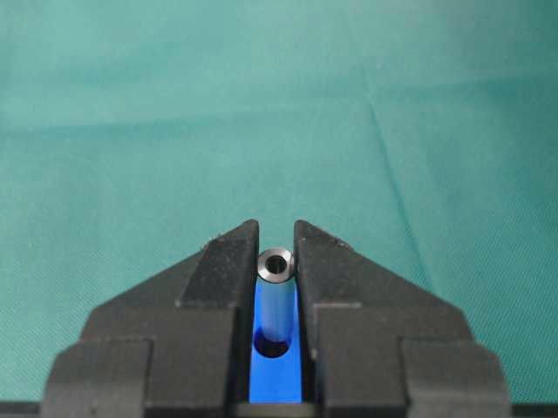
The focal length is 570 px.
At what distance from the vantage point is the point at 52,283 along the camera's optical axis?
266 mm

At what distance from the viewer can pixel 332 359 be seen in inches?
3.51

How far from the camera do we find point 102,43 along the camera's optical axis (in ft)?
1.18

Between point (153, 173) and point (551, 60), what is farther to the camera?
point (551, 60)

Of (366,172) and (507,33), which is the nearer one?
(366,172)

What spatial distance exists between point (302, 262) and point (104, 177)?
7.94 inches

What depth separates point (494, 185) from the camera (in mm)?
296

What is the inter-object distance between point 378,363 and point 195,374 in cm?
2.6

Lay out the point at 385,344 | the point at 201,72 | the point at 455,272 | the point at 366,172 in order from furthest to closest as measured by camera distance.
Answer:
1. the point at 201,72
2. the point at 366,172
3. the point at 455,272
4. the point at 385,344

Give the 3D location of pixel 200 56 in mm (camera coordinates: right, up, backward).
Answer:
(-46, 100, -352)

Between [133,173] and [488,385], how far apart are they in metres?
0.25

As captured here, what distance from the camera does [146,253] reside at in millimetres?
274

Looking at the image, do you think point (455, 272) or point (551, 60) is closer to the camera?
point (455, 272)

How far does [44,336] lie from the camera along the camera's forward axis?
9.90 inches

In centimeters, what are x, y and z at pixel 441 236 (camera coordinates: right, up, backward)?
(8.2, -0.9, -27.9)

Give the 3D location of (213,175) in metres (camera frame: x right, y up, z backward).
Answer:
(-0.033, 0.022, -0.301)

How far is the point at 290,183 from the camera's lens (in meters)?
0.30

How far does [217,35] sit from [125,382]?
1.042ft

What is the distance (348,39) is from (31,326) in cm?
24.9

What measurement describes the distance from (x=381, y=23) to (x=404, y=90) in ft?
0.20

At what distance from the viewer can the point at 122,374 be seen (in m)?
0.08

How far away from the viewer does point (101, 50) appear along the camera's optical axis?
35.6 cm

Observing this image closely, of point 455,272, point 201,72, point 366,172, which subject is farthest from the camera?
point 201,72
